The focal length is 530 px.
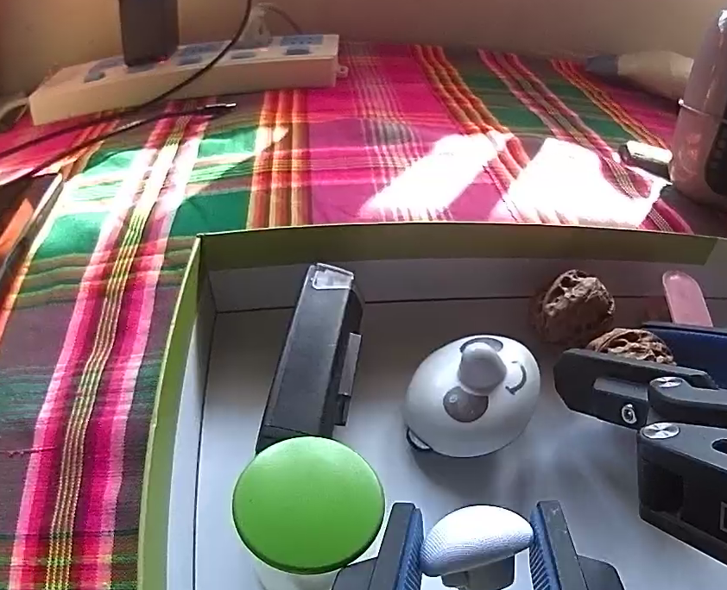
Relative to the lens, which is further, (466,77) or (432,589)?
(466,77)

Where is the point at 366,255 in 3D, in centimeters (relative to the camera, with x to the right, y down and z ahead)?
(0.1, -1.3, 18.3)

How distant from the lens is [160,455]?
115 millimetres

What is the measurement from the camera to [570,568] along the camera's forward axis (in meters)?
0.08

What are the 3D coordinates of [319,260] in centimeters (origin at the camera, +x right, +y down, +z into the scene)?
(-1.5, -1.2, 18.2)

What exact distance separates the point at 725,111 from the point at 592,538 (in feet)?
0.80

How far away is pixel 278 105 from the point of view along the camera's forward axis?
348 millimetres

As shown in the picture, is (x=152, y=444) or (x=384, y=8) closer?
(x=152, y=444)

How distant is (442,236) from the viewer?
0.18 meters

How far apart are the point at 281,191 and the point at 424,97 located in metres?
0.17

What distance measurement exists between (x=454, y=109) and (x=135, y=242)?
23.3 cm

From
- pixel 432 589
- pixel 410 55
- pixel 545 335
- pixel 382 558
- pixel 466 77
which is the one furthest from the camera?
pixel 410 55

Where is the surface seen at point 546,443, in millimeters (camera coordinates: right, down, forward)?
(56, 45, 151)

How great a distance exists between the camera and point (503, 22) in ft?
1.57

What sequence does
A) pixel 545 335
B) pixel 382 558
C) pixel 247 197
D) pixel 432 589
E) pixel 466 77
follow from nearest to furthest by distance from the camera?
pixel 382 558 → pixel 432 589 → pixel 545 335 → pixel 247 197 → pixel 466 77

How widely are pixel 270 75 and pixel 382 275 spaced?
9.84 inches

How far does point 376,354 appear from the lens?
0.583ft

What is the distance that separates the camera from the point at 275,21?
1.428 feet

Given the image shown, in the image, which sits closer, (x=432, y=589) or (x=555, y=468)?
(x=432, y=589)

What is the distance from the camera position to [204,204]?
0.25m

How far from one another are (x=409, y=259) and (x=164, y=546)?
0.12m

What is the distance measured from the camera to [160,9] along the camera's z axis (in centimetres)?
34.4

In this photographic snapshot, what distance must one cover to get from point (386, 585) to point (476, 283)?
0.13 meters
